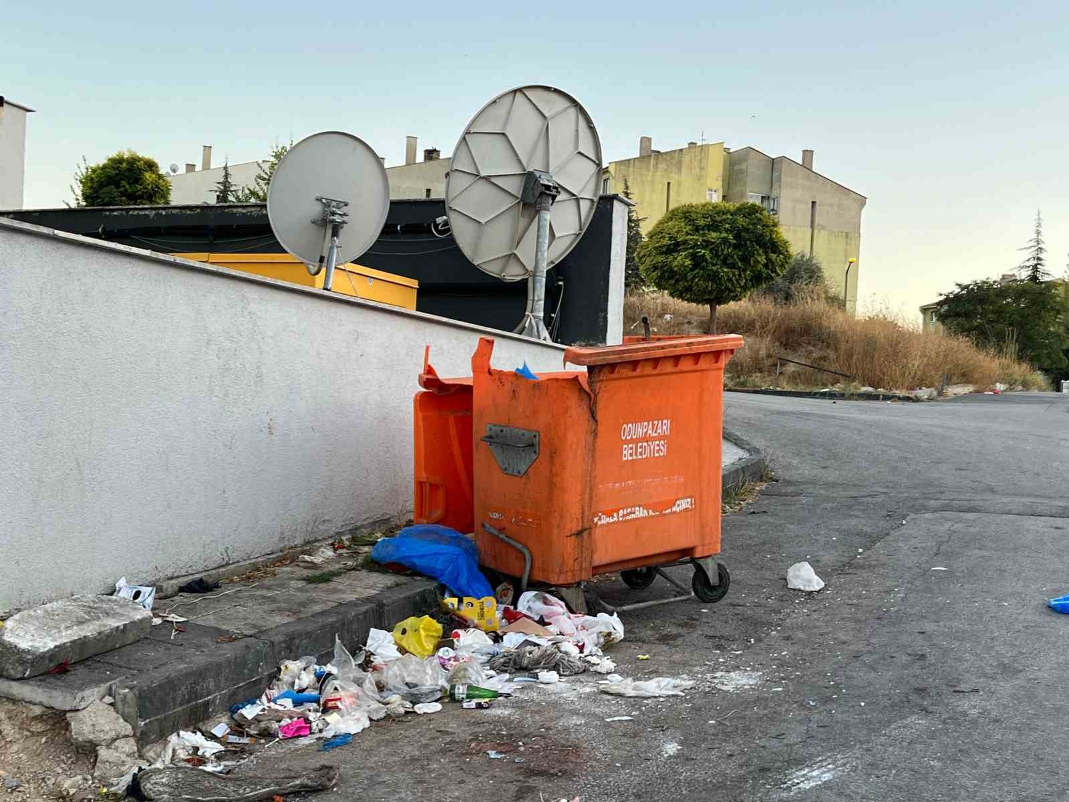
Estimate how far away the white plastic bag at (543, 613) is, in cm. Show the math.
Edges: (519, 597), (570, 631)
Real span: about 31.8 cm
Span in the image = sqrt((570 - 519)^2 + (631 - 597)^2) = 61 px
Focal length: about 970 px
Depth = focal length * real span / span in the image = 970 * 31.8 / 61 = 505.7 cm
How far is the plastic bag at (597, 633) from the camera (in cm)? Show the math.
Edges: (577, 633), (624, 633)
Real span: about 23.6 cm
Span in the image = 624 - 577 = 47 px
Depth = focal length * real span / span in the image = 970 * 23.6 / 47 = 487.1 cm
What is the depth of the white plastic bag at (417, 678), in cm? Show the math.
Edges: (378, 679), (446, 679)
Real span: about 29.2 cm
Span in the image = 446 - 378 = 68 px
Depth = focal length * real span / span in the image = 970 * 29.2 / 68 = 416.5 cm
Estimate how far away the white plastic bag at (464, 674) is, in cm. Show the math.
Edges: (447, 674), (485, 674)
Real span: about 16.6 cm
Span in the image = 485 - 447 = 38 px
Depth = focal length * real span / span in the image = 970 * 16.6 / 38 = 423.7 cm
